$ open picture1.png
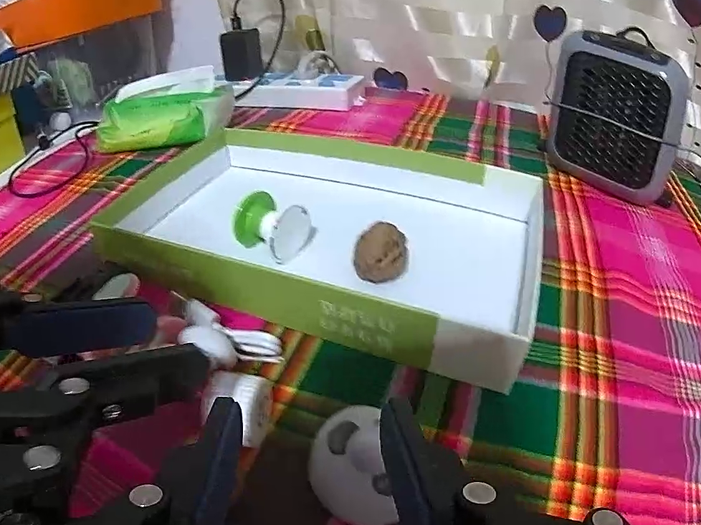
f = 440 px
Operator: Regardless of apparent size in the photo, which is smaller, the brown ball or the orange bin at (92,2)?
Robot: the brown ball
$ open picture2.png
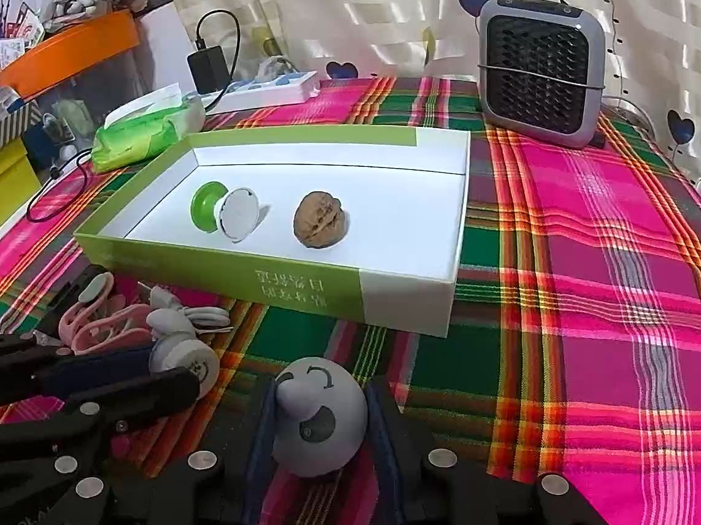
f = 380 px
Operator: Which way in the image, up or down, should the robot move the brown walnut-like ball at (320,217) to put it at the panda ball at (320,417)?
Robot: down
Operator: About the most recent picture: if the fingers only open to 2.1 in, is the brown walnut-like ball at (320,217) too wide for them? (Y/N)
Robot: N
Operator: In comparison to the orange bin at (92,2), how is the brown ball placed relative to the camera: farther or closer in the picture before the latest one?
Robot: closer
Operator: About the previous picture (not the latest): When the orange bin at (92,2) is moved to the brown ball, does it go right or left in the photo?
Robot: right
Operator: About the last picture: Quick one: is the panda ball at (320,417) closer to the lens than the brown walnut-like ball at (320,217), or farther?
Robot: closer
